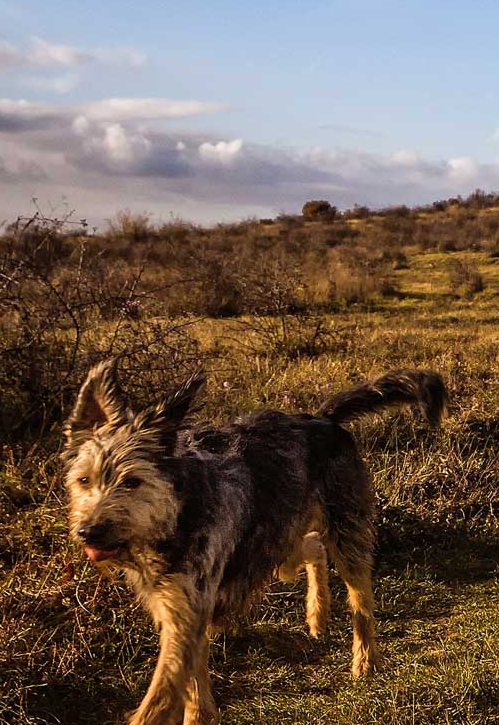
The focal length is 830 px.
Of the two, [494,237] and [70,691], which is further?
[494,237]

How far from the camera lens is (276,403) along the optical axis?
8.62m

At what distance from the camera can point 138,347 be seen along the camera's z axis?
7761 mm

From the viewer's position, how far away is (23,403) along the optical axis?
770 cm

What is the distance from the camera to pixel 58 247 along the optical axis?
19540 mm

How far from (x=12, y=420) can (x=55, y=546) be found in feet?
7.68

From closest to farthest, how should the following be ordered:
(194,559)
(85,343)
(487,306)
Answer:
(194,559) < (85,343) < (487,306)

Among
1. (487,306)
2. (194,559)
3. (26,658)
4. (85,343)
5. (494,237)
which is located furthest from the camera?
(494,237)

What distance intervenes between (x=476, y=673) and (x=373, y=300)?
15921 millimetres

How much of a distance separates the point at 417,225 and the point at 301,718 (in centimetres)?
4034

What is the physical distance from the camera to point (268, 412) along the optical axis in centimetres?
475

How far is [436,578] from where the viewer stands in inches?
232

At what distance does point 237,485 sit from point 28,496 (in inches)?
106

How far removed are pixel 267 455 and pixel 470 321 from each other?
12.7 metres

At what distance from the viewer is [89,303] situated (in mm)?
7717

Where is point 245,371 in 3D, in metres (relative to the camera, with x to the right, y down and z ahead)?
(-0.05, 0.11, 10.32)

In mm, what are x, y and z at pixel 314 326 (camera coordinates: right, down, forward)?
(1038, -573, 13279)

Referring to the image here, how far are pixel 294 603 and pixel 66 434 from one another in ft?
7.67

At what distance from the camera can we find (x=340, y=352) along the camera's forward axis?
1212cm

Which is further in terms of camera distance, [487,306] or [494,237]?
[494,237]

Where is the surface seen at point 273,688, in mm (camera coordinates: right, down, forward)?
(133, 1800, 4512)

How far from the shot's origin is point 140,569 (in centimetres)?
350
